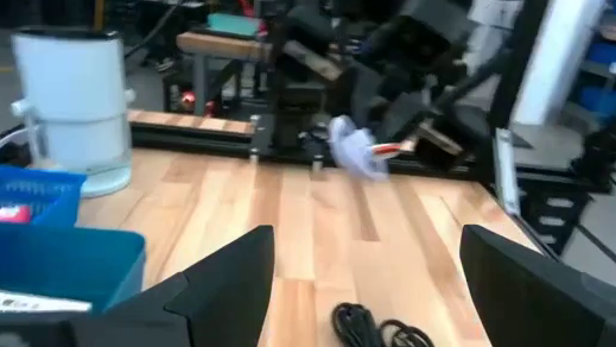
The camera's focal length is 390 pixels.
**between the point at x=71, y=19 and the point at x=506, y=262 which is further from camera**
point at x=71, y=19

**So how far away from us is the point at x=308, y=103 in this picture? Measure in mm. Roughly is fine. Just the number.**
627

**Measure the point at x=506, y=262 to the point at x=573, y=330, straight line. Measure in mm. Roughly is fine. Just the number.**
21

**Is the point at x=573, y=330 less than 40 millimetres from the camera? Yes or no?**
no

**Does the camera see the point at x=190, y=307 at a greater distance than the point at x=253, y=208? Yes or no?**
no

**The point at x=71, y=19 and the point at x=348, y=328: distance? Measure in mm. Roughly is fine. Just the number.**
4645

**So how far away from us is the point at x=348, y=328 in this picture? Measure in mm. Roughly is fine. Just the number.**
336

